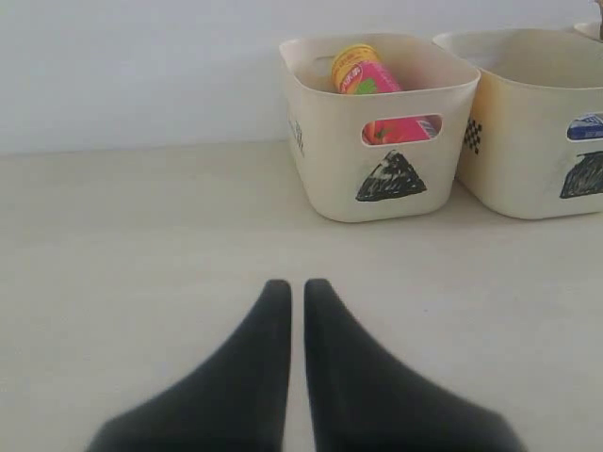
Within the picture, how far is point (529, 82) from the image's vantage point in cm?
63.3

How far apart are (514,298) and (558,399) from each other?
96 mm

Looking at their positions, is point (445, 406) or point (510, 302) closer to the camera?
point (445, 406)

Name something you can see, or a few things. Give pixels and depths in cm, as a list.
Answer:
- triangle bin (330,169): 46.1 cm

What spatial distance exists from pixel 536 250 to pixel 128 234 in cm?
40.9

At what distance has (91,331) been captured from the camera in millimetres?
376

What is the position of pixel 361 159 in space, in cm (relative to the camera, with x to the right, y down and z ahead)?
(6.0, -4.4, 44.9)

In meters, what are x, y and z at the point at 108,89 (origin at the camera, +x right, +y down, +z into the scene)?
(-0.258, -0.155, 0.631)

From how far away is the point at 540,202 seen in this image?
478 mm

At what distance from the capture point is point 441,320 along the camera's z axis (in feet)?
1.231

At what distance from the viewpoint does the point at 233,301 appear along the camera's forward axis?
0.400m

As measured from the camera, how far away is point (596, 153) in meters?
0.448

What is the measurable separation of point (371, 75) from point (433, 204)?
0.179 metres

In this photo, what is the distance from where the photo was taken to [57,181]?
1.962 ft

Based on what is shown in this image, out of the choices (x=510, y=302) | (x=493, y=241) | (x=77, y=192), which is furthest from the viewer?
(x=77, y=192)

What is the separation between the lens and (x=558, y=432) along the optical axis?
29.0 cm

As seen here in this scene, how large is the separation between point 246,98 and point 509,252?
1.318 feet

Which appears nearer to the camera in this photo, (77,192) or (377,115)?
(377,115)
